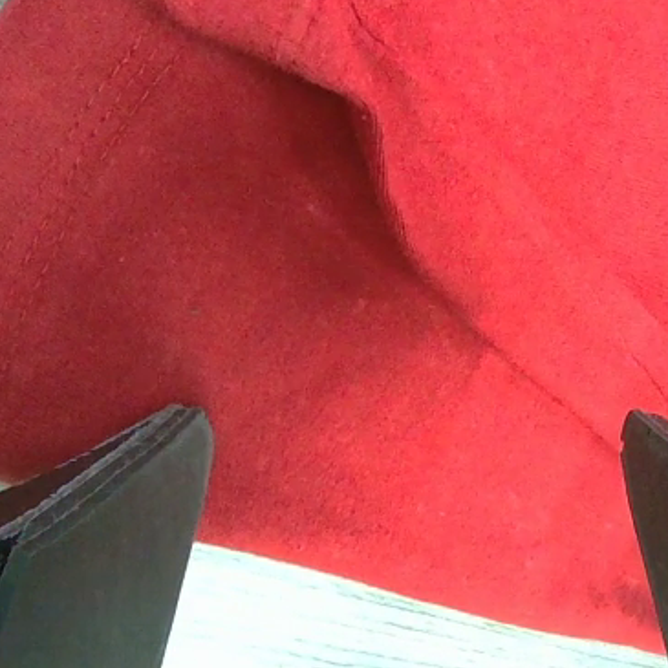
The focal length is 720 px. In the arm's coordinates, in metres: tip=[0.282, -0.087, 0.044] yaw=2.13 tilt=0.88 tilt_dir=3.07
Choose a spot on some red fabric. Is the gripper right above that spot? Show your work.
Red fabric: at (418, 187)
Going straight down, the gripper lands at: (340, 396)
Offset right in the picture ≈ 0.019 m
Offset up in the picture ≈ 0.049 m
Picture right, in the arm's axes = (cos(yaw), sin(yaw)) = (cos(2.13), sin(2.13)) = (-0.531, 0.848)
Picture up, in the arm's axes = (-sin(yaw), cos(yaw)) = (-0.848, -0.531)
Move = offset right × picture right + offset up × picture up = 0.019 × (-0.531, 0.848) + 0.049 × (-0.848, -0.531) = (-0.052, -0.010) m
New position = tip + move = (0.282, -0.087) + (-0.052, -0.010) = (0.230, -0.097) m
Distance to move = √((-0.052)² + (-0.010)²) = 0.053 m
Lined up (within 0.02 m)? 0.053 ≥ 0.02, so no
